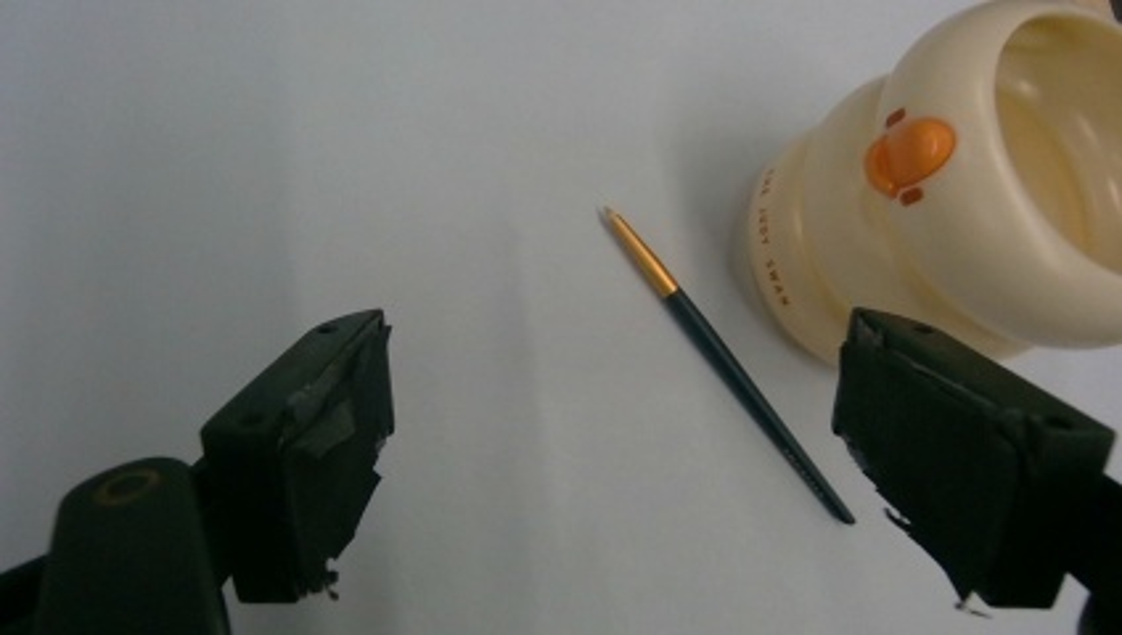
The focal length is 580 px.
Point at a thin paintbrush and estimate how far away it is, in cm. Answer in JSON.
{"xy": [726, 361], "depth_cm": 21.4}
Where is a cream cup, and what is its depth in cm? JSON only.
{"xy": [953, 199], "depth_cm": 14.4}
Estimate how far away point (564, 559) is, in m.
0.191
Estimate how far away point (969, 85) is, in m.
0.144
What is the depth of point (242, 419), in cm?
6.5
